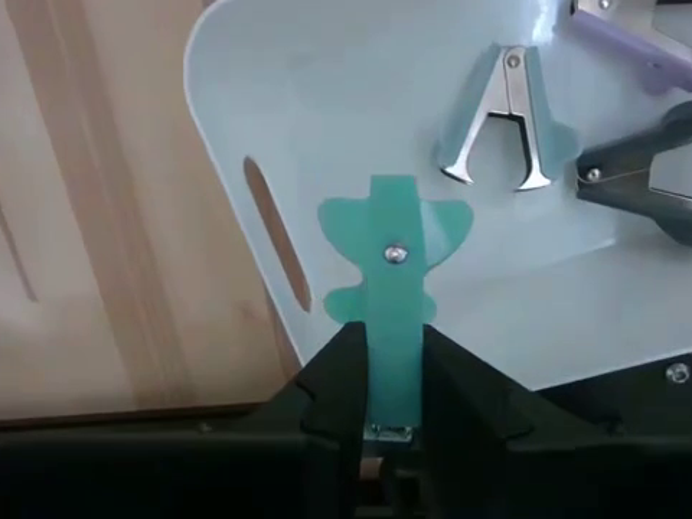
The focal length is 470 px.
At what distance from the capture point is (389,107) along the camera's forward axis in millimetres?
200

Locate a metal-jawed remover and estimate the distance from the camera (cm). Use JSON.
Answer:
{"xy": [515, 95], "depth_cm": 18.1}

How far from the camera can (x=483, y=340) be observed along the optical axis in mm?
175

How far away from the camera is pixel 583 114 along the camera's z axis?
0.619 ft

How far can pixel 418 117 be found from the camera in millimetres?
199

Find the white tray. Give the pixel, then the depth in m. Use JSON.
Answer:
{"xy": [315, 87], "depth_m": 0.202}

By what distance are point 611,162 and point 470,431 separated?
0.155 metres

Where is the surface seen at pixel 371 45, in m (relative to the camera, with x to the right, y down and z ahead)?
(0.010, -0.089, 0.195)

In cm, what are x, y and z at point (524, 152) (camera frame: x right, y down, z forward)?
(7.0, -4.2, 18.4)

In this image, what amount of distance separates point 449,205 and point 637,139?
120mm

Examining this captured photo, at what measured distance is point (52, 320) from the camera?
0.255 metres

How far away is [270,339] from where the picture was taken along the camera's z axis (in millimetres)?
242

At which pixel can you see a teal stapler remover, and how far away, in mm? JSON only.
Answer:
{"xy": [391, 281], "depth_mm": 97}

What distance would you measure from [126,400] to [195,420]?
0.044 m

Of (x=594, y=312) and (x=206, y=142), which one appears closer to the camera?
(x=206, y=142)

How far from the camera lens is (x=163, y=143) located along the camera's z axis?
0.220m

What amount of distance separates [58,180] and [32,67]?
0.052 meters

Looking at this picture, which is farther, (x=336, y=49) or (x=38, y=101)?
(x=38, y=101)

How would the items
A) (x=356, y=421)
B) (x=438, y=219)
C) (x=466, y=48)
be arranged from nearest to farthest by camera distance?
(x=356, y=421), (x=438, y=219), (x=466, y=48)

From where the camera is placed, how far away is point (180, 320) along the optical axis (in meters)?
0.245
